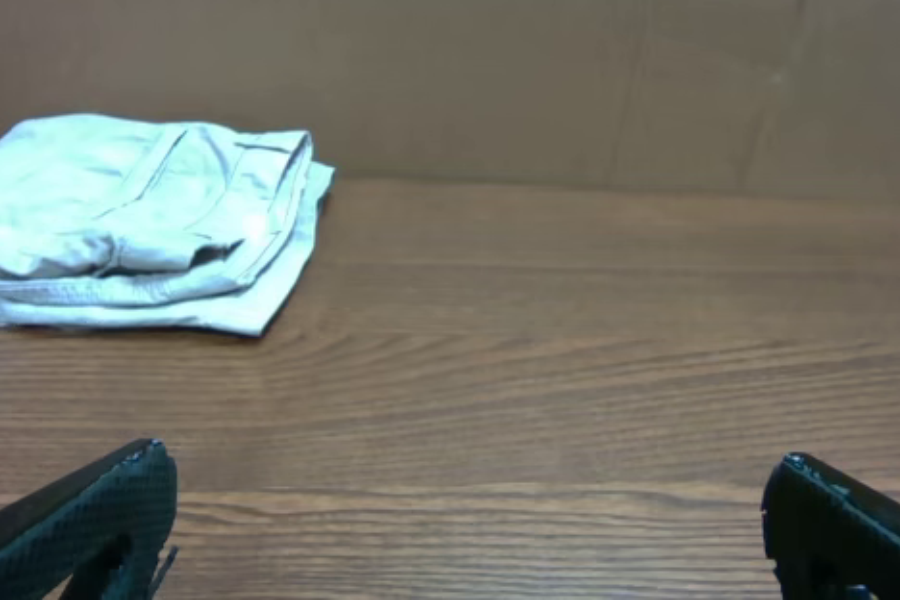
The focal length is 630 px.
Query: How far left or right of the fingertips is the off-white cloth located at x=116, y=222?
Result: Left: 9.4 inches.
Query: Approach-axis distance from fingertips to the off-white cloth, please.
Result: Approximately 12.3 inches.
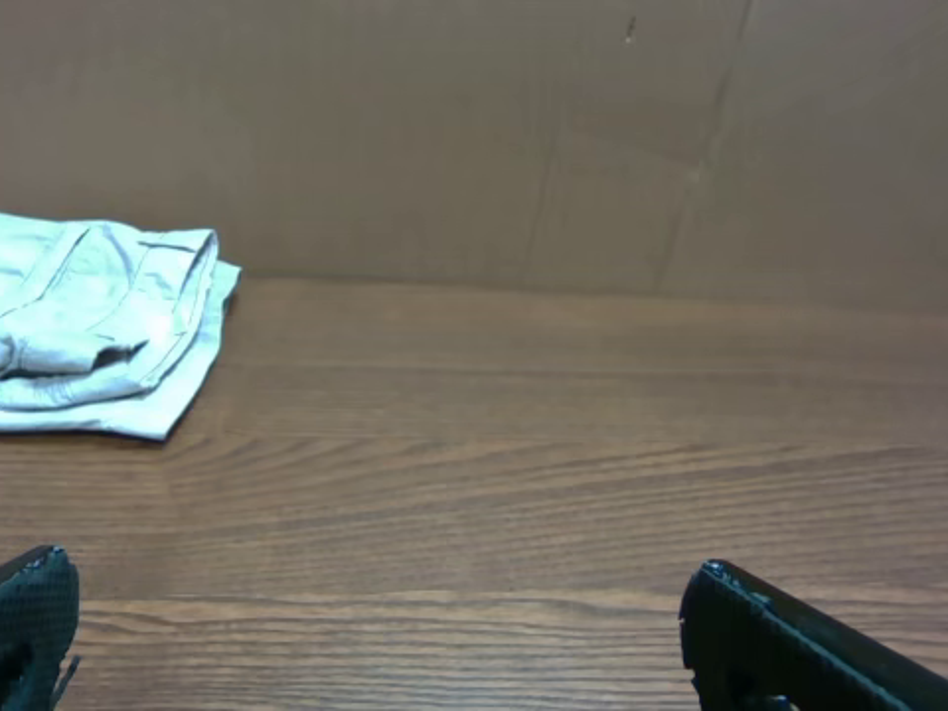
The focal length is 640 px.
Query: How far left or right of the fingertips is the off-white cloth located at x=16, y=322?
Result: Left: 9.5 inches.
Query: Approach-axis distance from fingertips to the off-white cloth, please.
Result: Approximately 12.3 inches.
